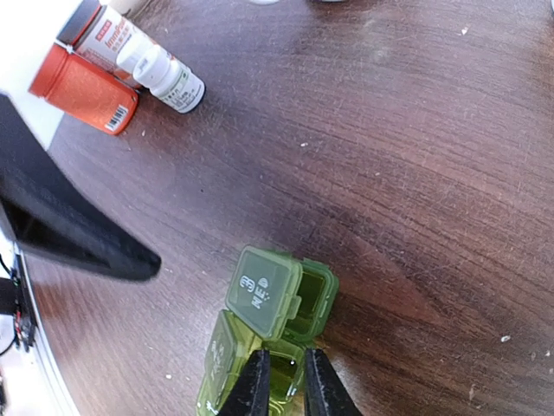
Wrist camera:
<question>what is distance between the surface at (228, 149) and the surface at (315, 244)</question>
<answer>~0.083 metres.</answer>
<question>Compared to the surface at (139, 81), how much farther from the lens is the surface at (151, 11)?</question>
<answer>~0.175 metres.</answer>
<question>which is nearer, the surface at (228, 149) or the surface at (315, 244)</question>
<answer>The surface at (315, 244).</answer>
<question>Is the gap between the camera and the surface at (70, 63) smaller than 0.38 metres?</question>
<answer>Yes.</answer>
